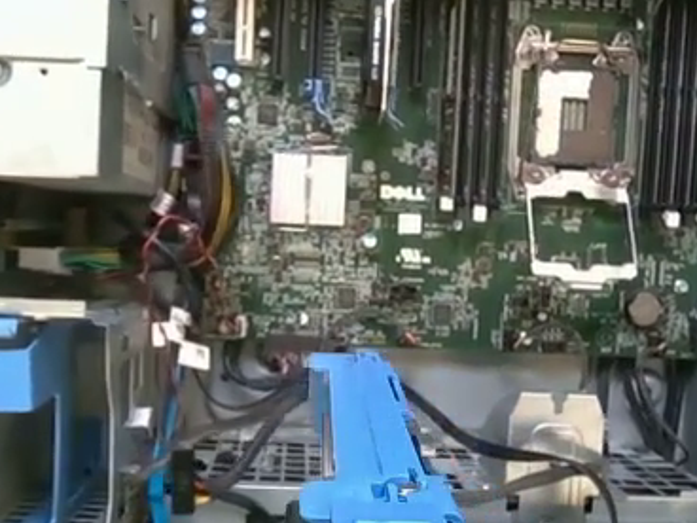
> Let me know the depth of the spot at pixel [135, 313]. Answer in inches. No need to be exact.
~15 inches.
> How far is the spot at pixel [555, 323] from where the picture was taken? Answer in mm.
~471 millimeters.
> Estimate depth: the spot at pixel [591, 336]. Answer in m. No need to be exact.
~0.48 meters.
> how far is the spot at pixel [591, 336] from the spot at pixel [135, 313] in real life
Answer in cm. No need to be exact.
~28 centimeters.
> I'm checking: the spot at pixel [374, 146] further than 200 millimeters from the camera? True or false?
True.
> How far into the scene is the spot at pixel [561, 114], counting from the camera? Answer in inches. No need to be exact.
~18 inches.
